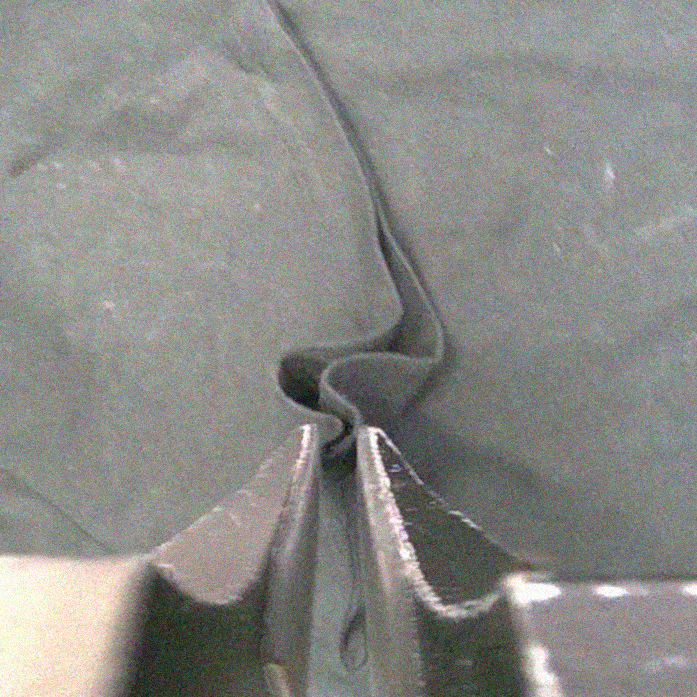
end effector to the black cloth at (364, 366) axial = 33 mm
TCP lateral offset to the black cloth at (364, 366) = right: 7 mm
